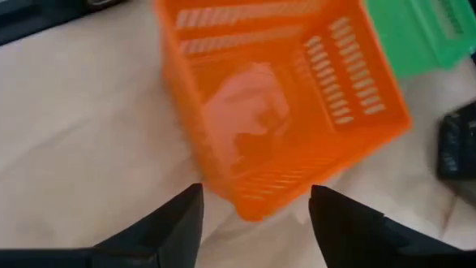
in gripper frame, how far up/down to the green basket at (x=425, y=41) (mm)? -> The gripper should go 62 mm up.
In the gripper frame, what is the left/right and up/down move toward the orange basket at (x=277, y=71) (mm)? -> Move 23 mm right and 38 mm up.
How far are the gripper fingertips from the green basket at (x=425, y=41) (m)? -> Estimated at 0.226 m.
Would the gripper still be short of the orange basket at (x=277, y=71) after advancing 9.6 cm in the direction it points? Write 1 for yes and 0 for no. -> 1
